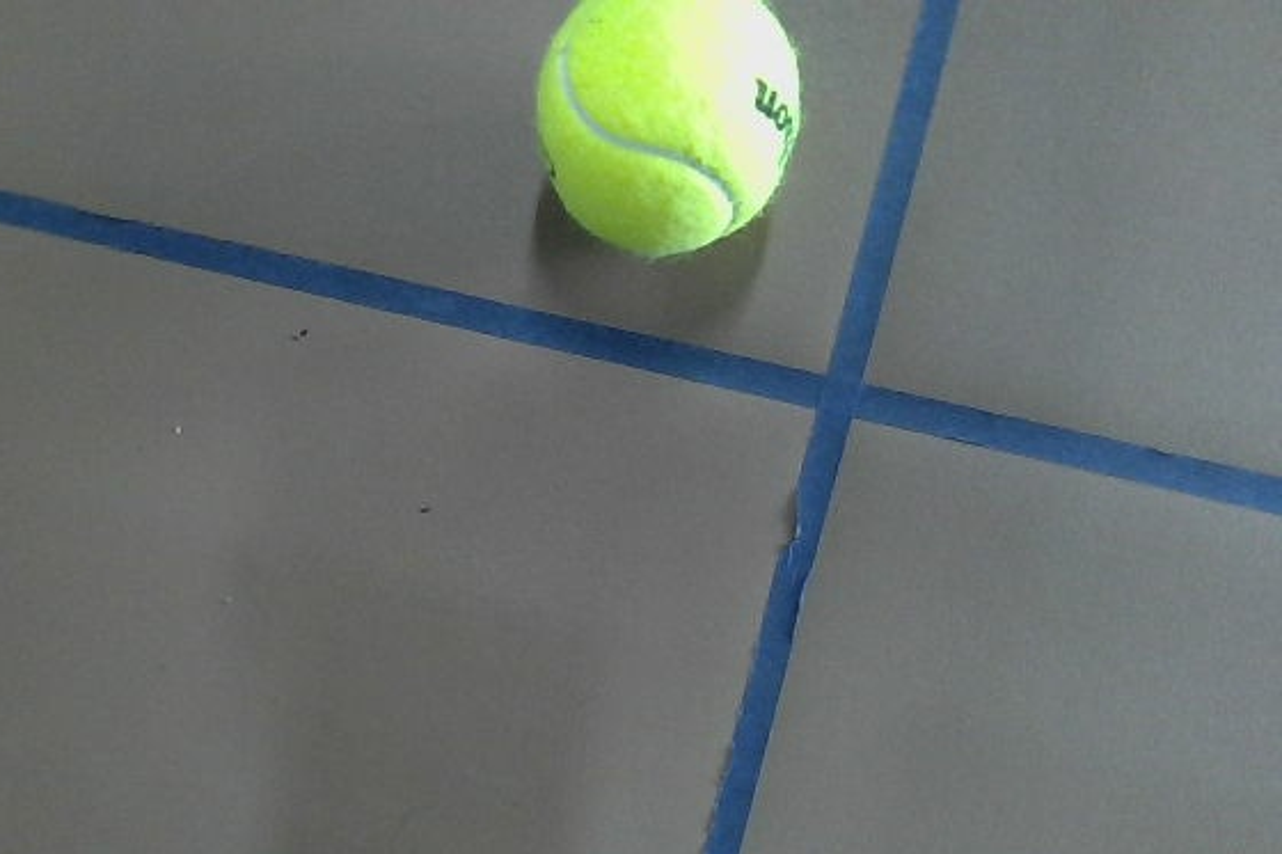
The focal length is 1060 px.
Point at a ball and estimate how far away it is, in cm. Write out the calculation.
Pixel: (669, 97)
Opposite edges: (539, 129), (797, 129)
Size in pixels = 797 - 539 = 258 px
Actual size ≈ 6.3 cm
Distance = focal length × actual size / size in pixels = 1060 × 6.3 / 258 = 25.9 cm
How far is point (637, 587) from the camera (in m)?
0.31
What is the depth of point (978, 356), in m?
0.30
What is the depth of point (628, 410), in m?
0.31
